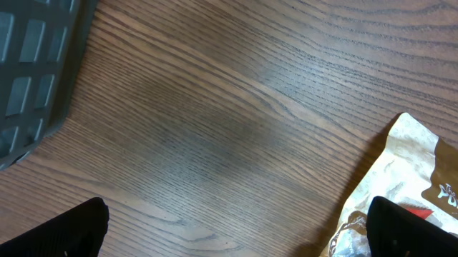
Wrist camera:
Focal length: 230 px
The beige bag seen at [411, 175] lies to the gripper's right.
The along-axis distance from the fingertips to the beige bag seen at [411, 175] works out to 83mm.
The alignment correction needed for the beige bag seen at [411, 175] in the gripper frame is 150mm to the right and 46mm down.
